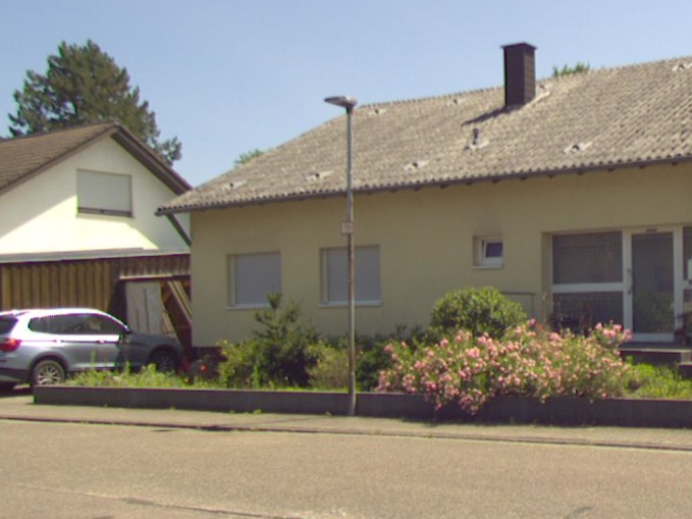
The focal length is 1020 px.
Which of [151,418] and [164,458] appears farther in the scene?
[151,418]

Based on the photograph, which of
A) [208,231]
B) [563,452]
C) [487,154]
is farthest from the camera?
[208,231]

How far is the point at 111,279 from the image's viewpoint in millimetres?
26629

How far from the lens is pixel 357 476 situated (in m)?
10.5

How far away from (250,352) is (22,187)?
936 cm

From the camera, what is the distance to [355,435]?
14.7 m

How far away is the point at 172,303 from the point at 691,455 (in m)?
18.0

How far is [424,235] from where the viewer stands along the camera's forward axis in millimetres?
20193

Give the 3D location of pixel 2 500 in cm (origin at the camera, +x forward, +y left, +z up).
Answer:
(990, 316, -219)

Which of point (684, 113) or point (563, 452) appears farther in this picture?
point (684, 113)

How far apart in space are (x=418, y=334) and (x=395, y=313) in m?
0.70

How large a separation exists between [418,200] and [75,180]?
13179mm

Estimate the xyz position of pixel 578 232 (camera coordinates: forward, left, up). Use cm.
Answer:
(1800, -421, 47)

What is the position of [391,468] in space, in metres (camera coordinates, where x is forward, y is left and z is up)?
(11.07, -0.51, -2.23)

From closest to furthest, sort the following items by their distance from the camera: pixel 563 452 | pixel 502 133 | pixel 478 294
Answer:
1. pixel 563 452
2. pixel 478 294
3. pixel 502 133

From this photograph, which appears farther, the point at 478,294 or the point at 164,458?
the point at 478,294

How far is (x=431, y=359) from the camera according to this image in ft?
51.9

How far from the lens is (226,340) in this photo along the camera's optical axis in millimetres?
23606

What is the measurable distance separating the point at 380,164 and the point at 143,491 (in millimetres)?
13924

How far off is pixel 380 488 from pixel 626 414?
5.01 meters

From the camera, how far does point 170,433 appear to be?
51.6 feet

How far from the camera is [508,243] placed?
18927 millimetres

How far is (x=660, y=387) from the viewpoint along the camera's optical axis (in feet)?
45.7
